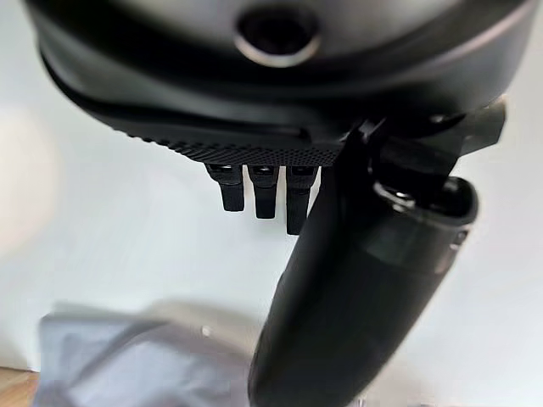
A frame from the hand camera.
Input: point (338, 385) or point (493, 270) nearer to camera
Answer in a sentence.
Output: I'd say point (338, 385).
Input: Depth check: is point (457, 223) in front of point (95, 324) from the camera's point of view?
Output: Yes
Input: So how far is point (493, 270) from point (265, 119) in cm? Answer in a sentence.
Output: That's roughly 24.2cm.
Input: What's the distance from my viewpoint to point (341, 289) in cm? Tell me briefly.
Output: Somewhere near 7.1cm.
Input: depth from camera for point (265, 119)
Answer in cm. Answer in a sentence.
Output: I'd say 5.6cm.
